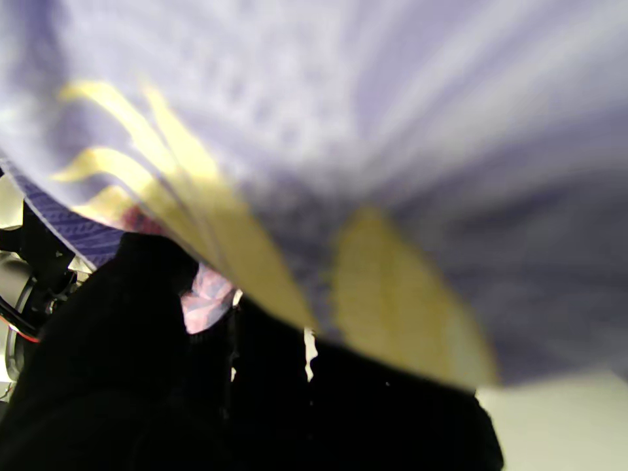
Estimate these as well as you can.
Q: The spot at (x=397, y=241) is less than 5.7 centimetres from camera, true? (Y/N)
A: N.
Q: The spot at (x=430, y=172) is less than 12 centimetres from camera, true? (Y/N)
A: Y.
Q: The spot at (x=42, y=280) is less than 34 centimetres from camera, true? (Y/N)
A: Y.
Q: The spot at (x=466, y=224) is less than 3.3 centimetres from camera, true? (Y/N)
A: N.
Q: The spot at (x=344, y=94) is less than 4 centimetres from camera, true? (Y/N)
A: N.
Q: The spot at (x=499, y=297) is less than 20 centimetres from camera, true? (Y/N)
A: Y.
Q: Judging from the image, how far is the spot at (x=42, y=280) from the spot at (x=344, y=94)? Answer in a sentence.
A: It's about 20.2 centimetres.
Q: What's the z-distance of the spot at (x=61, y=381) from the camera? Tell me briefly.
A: About 5.2 centimetres from the camera.
